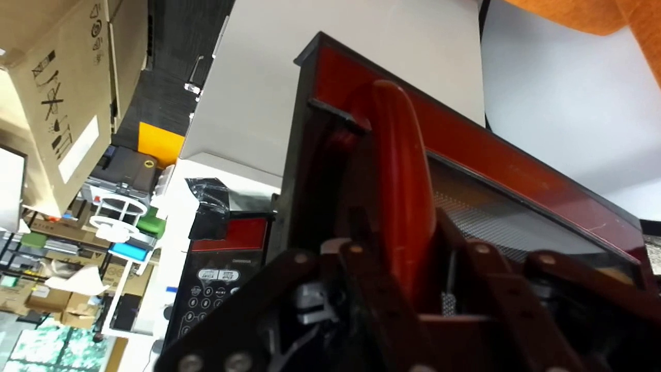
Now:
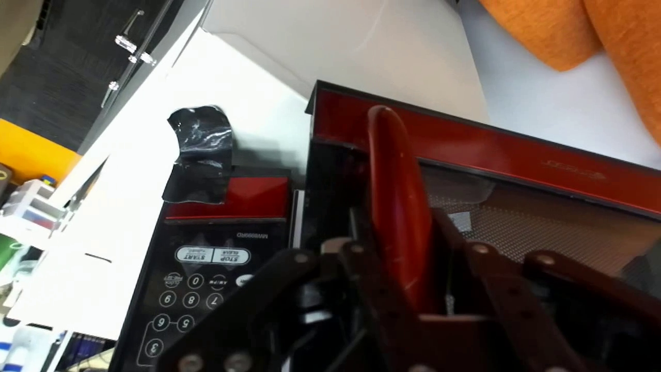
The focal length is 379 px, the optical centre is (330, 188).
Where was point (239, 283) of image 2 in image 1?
[232, 293]
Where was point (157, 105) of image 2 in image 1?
[179, 184]
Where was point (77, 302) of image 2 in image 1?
hidden
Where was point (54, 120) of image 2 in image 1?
[176, 118]
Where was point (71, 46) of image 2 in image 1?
[175, 61]
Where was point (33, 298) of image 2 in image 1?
[165, 271]
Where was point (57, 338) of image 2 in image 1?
hidden
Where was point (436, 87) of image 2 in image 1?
hidden
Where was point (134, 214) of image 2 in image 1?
hidden
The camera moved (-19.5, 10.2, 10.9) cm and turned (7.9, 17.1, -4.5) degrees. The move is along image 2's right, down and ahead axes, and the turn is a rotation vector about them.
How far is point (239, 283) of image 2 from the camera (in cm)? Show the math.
In image 1: (232, 293)
Lens distortion: small
Corrected for the turn = (232, 293) rotated by (-7.9, -17.1, 4.5) degrees = (75, 358)
Parallax in x = 75 - 239 = -164 px
Pixels from centre = 75 - 330 = -255 px
Depth = (focal length · move right - pixels from centre · move ahead) / parallax = (379 · (-19.5) - (-255) · 10.9) / (-164) = (-7390.5 - (-2779.5)) / (-164) = -4611 / (-164) = 28.1 cm
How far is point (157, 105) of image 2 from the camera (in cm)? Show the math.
In image 1: (179, 184)
Lens distortion: small
Corrected for the turn = (179, 184) rotated by (-7.9, -17.1, 4.5) degrees = (22, 222)
Parallax in x = 22 - 157 = -135 px
Pixels from centre = 22 - 330 = -308 px
Depth = (focal length · move right - pixels from centre · move ahead) / parallax = (379 · (-19.5) - (-308) · 10.9) / (-135) = (-7390.5 - (-3357.2)) / (-135) = -4033.3 / (-135) = 29.9 cm
